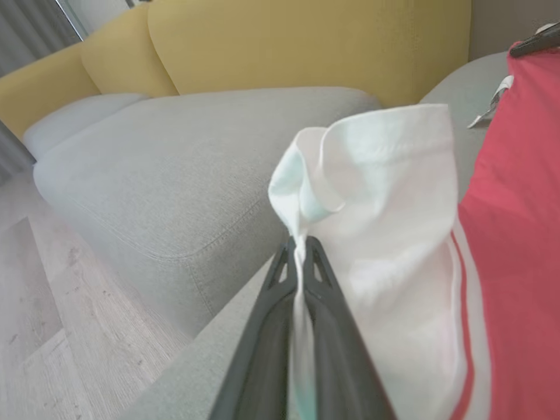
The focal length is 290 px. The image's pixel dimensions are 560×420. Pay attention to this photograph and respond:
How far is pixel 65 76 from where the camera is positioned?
1967 mm

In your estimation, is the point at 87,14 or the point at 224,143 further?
the point at 87,14

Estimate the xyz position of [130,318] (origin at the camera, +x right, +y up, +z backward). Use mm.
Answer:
(-400, -290, -767)

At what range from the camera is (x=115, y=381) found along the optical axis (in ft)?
2.08

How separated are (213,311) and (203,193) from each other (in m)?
0.17

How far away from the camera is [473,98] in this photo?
1.145ft

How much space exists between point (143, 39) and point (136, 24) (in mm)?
62

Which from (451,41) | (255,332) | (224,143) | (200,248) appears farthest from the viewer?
(451,41)

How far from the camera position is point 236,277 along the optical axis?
14.79 inches

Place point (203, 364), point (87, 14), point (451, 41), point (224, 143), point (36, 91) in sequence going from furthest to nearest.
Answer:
1. point (87, 14)
2. point (36, 91)
3. point (451, 41)
4. point (224, 143)
5. point (203, 364)

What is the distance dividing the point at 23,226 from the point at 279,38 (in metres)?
1.66

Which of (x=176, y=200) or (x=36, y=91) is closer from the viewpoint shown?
(x=176, y=200)

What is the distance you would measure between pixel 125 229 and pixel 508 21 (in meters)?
0.91

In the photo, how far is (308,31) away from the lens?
0.66 m

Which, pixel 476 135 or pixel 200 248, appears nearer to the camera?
pixel 476 135

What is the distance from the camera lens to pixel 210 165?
1.547 feet

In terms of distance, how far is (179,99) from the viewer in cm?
91.0

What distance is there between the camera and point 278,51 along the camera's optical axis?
75.6 cm

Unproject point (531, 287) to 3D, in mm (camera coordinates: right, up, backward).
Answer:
(136, -42, -141)

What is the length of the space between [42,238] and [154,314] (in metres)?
0.98

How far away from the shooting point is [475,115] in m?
0.32

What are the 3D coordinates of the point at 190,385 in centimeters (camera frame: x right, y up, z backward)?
(-6.3, -12.4, -19.7)

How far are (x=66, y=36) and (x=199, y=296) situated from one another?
10.630 feet
